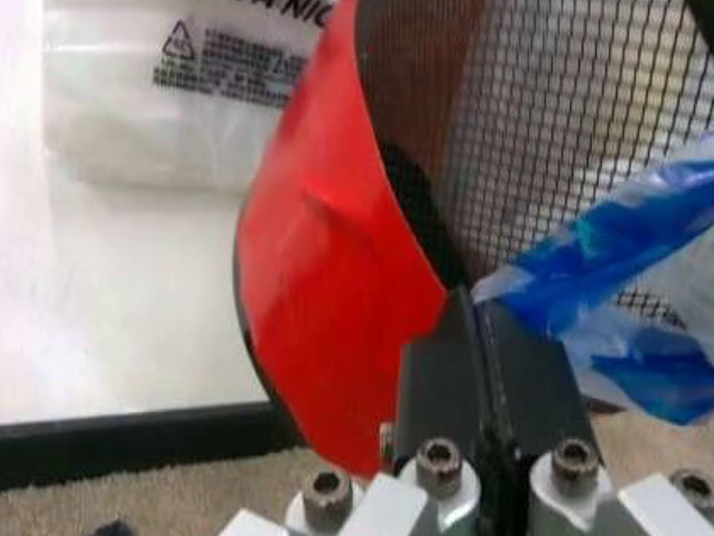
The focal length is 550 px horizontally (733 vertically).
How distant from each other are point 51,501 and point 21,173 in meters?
0.213

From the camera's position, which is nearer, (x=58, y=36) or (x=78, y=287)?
(x=58, y=36)

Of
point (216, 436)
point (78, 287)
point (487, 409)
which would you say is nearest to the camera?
point (487, 409)

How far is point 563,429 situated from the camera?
3.53 inches

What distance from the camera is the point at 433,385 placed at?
0.101 metres

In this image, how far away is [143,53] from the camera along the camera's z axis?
0.384 meters

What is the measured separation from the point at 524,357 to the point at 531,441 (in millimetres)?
22

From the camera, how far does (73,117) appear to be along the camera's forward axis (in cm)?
38.4

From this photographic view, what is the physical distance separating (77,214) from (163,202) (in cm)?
5.8

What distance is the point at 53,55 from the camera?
366 millimetres

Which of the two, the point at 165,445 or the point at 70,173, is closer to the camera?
the point at 70,173

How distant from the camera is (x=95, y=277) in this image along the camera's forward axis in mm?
453

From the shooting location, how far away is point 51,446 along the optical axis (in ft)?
1.600

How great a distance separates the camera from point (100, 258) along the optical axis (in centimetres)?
44.9

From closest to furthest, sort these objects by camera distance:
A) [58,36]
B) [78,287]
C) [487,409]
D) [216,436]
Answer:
[487,409]
[58,36]
[78,287]
[216,436]

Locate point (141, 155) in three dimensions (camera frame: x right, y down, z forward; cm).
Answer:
(-14.8, -5.8, 41.1)

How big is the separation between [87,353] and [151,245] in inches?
3.48

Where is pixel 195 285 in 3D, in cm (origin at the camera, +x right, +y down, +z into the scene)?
(-13.5, 1.3, 48.9)

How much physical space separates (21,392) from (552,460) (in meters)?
0.488

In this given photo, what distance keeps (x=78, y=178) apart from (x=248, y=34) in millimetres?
140

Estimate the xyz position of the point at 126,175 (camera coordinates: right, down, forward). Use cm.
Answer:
(-16.2, -4.8, 41.9)

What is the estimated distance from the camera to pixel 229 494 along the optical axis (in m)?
0.536

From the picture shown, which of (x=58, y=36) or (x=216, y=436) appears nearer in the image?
(x=58, y=36)
